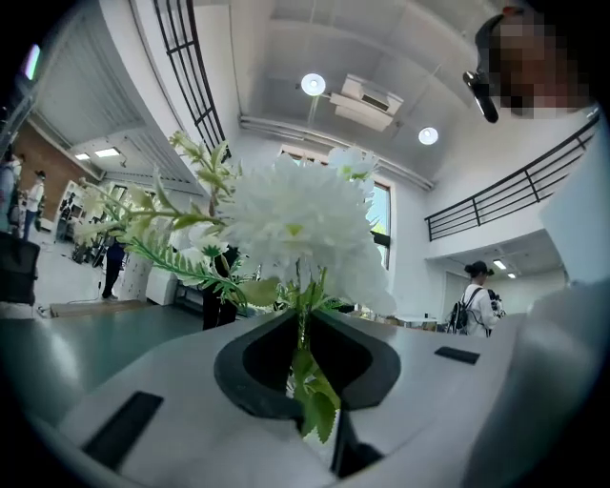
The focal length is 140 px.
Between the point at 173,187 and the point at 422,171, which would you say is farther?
the point at 422,171

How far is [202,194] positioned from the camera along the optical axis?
2834 millimetres

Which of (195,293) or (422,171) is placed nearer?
(195,293)

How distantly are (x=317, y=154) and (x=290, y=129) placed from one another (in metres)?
1.050

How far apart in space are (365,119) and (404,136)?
1.712 m

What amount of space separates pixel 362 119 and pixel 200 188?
4.288m

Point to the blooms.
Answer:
(295,224)

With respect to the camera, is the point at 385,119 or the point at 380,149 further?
the point at 380,149

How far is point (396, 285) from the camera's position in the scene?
326.7cm

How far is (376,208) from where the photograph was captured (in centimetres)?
405.0

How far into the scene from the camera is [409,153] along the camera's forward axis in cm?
399.1

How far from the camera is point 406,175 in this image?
150.74 inches

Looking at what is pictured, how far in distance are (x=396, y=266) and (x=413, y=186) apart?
3.012m

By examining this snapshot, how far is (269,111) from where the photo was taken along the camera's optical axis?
12.016 ft

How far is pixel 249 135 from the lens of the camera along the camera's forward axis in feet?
11.533

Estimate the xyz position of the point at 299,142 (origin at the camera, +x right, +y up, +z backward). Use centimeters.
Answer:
(-13.3, 287.8, -373.3)

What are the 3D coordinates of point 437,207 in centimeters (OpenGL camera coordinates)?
(431.4, 108.6, -363.5)

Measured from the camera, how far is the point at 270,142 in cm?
357.7
